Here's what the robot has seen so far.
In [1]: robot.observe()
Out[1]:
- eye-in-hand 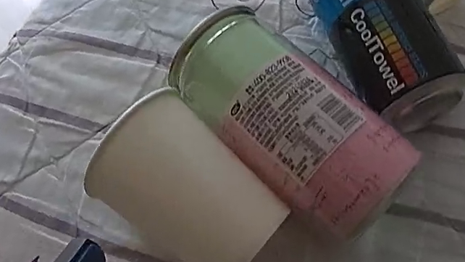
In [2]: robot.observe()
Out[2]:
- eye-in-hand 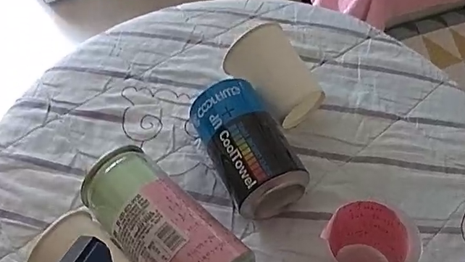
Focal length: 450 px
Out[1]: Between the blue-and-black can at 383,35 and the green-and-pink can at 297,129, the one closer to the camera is the green-and-pink can.
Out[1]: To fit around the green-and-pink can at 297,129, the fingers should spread 0.062 m.
